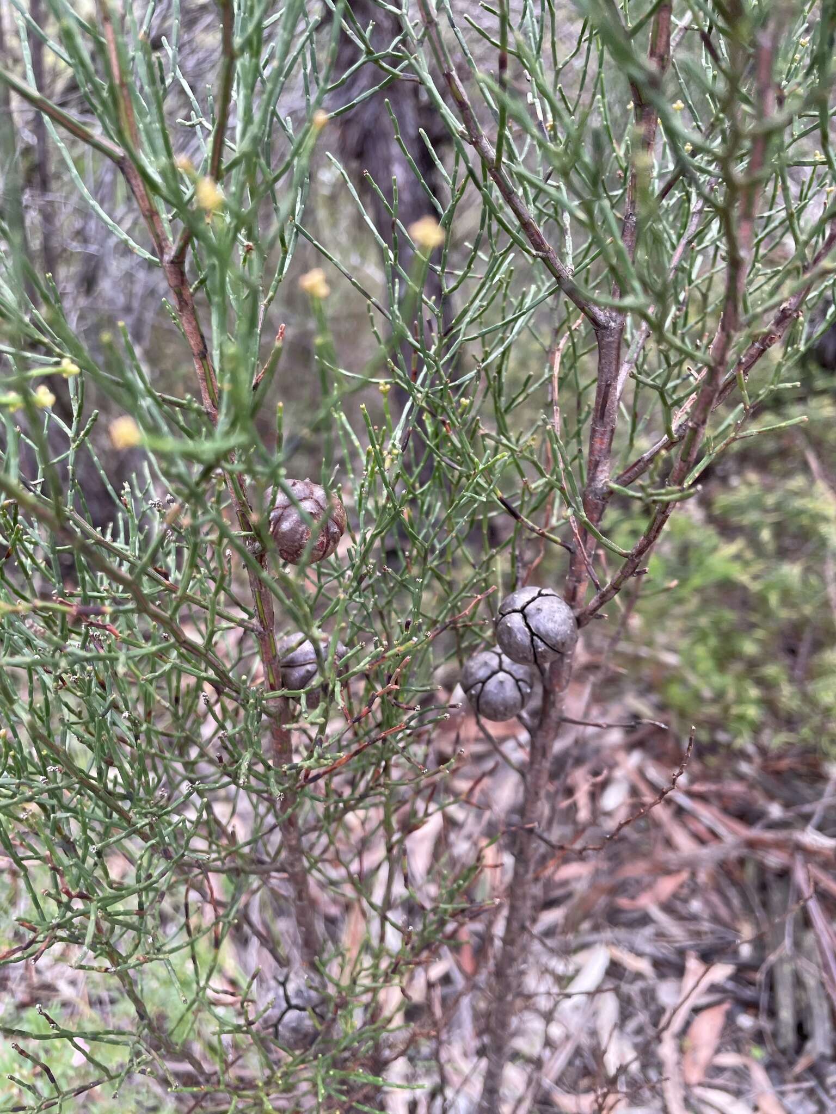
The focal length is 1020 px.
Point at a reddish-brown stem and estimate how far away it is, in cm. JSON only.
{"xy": [725, 332], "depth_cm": 26.7}
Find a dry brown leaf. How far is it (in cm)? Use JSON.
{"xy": [702, 1041], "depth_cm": 58.8}
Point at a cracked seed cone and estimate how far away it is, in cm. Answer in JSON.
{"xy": [300, 529], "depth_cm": 31.2}
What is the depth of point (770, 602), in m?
0.77
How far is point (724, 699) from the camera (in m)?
0.75
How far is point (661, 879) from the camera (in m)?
0.67
